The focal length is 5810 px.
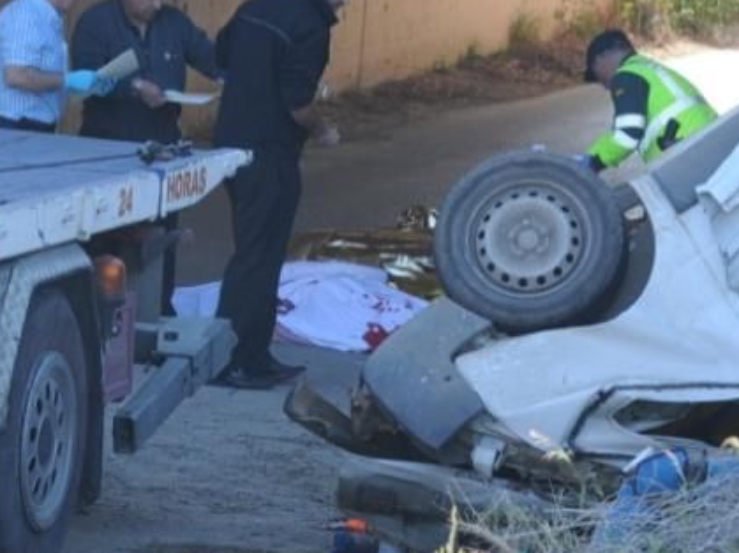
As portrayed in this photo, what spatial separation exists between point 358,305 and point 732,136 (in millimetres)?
11100

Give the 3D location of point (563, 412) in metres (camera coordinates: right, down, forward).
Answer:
(0.58, 0.41, 17.30)

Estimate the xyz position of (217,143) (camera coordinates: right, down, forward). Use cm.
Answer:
(-68, -59, 2595)

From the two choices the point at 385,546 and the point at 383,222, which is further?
the point at 383,222

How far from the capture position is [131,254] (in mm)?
20432

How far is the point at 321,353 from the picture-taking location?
2797cm

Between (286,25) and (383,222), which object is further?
(383,222)

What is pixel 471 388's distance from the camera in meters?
17.6

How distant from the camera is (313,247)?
30999 millimetres

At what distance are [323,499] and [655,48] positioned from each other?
35648mm

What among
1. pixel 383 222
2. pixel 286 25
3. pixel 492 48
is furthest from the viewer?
pixel 492 48

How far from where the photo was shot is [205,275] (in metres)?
31.6

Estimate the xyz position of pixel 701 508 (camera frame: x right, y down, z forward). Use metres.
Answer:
(0.89, 0.62, 15.59)

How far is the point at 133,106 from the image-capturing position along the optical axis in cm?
2535

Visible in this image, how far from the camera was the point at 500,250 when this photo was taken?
692 inches

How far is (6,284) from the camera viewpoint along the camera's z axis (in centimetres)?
1793

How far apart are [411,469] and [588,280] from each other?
80 cm

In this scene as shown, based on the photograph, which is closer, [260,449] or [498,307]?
[498,307]

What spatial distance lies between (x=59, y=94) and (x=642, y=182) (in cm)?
701

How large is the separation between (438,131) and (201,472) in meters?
22.4

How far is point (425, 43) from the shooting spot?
168 feet

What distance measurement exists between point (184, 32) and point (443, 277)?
8568 mm

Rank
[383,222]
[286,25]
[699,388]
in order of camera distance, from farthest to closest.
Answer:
[383,222]
[286,25]
[699,388]
